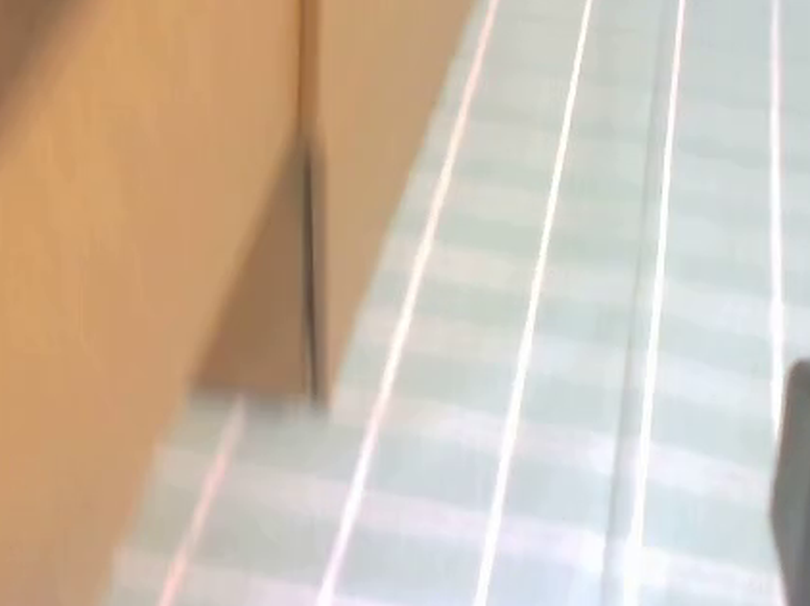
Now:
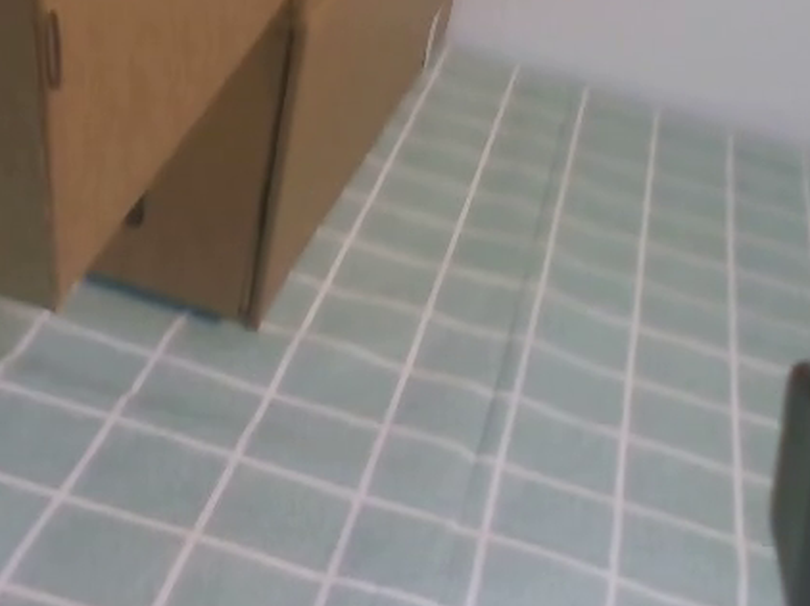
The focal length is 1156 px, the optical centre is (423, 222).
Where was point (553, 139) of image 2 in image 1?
[653, 44]
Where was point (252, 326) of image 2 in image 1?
[322, 405]
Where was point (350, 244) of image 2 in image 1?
[425, 260]
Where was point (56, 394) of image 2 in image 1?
hidden
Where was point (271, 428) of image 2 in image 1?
[360, 557]
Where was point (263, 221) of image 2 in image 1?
[312, 316]
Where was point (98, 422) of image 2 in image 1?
[163, 586]
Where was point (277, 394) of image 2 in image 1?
[362, 503]
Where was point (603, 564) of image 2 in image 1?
out of view
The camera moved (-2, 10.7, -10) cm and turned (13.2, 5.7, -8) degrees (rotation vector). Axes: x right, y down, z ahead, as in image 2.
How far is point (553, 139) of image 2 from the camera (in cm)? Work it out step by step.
Same point in image 1: (653, 44)
Lens distortion: small
Without the rotation = (653, 44) rotated by (-13.2, -5.7, 8) degrees = (538, 337)
Shift in y = 337 − 139 = 198 px
Pixels from centre = 337 − 222 = 115 px
Depth = (focal length × move down − pixels from centre × move ahead) ÷ shift = (1156 × 10.7 − 115 × (-10)) ÷ 198 = (12369.2 − (-1150)) ÷ 198 = 13519.2 ÷ 198 = 68.3 cm
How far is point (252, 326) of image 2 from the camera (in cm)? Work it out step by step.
Same point in image 1: (322, 405)
Lens distortion: small
Without the rotation = (322, 405) rotated by (-13.2, -5.7, 8) degrees = (148, 672)
Shift in y = 672 − 326 = 346 px
Pixels from centre = 672 − 222 = 450 px
Depth = (focal length × move down − pixels from centre × move ahead) ÷ shift = (1156 × 10.7 − 450 × (-10)) ÷ 346 = (12369.2 − (-4500)) ÷ 346 = 16869.2 ÷ 346 = 48.8 cm
